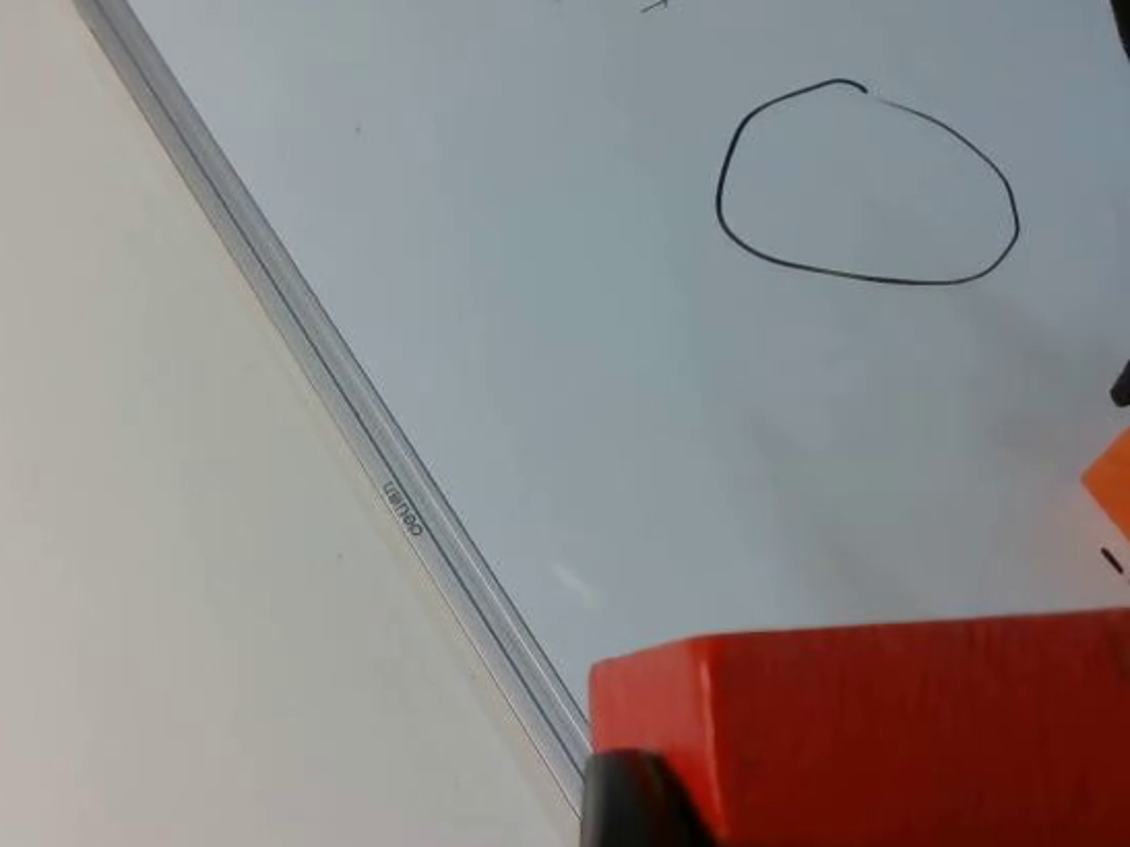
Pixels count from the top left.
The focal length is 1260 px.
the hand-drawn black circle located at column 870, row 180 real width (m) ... 0.108
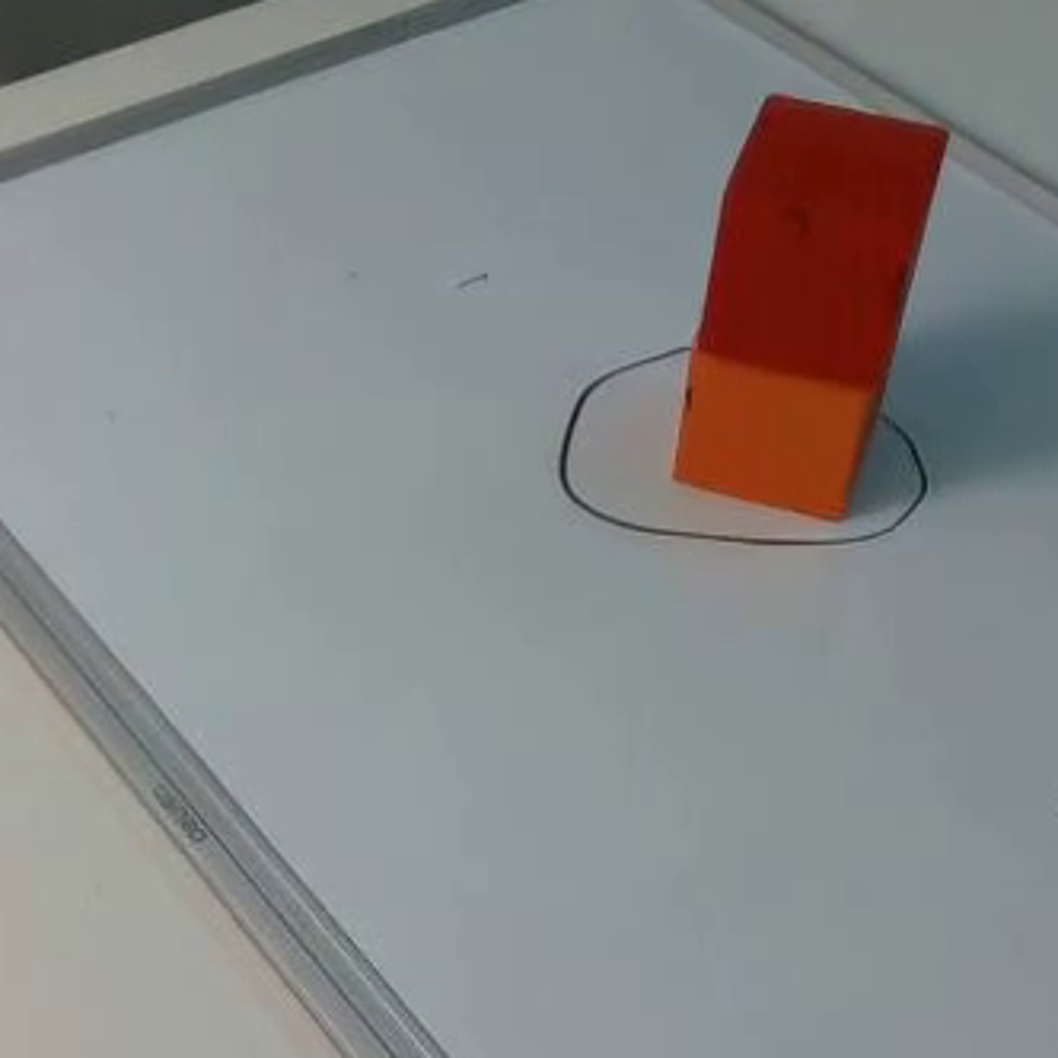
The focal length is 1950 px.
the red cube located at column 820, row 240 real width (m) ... 0.051
